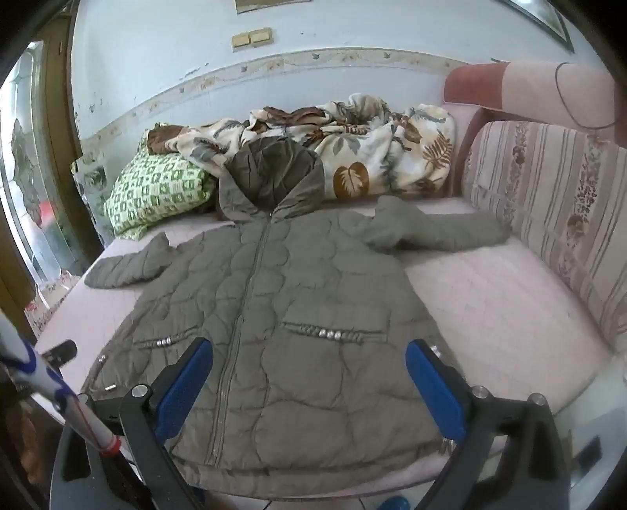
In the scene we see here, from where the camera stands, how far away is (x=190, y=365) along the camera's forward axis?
0.085 metres

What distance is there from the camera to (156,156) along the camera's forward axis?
1.958 feet

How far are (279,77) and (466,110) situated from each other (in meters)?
0.706

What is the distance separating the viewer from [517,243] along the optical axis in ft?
1.480

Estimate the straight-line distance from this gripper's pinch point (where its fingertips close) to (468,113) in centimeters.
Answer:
86.4

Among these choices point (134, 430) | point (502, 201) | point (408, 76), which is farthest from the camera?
point (408, 76)

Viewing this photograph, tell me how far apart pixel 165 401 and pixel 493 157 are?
0.797m

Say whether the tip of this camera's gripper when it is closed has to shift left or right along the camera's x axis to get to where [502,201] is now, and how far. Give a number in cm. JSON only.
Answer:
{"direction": "right", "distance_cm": 51.4}

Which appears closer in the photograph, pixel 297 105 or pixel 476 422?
pixel 476 422

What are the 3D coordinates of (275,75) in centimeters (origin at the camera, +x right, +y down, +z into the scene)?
(-13.6, -77.0, 71.7)

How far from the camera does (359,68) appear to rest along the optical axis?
0.730 metres

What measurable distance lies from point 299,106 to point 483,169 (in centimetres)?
71.0

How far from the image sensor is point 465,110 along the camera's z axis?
0.547 m

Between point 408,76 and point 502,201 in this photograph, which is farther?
point 408,76

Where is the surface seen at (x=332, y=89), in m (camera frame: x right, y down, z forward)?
(0.092, -0.732, 0.774)

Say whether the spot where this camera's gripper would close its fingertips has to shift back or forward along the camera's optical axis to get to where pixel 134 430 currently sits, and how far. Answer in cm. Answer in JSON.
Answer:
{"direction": "back", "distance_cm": 8.6}

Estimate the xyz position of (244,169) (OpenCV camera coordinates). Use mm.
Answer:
(-165, -254, 552)

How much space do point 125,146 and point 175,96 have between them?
323mm

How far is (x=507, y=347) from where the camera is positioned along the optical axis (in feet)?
0.890

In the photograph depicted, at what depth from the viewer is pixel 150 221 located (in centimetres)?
62.9

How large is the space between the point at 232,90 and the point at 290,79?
0.236 m

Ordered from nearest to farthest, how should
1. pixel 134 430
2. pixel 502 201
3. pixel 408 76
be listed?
pixel 134 430, pixel 502 201, pixel 408 76

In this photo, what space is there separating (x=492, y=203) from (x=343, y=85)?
0.726 m

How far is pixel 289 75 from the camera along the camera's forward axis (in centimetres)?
72.5

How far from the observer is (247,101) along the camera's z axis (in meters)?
0.759

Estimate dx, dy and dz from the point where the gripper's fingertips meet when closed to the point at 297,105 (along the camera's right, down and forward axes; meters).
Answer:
(-0.052, -0.692, 0.666)
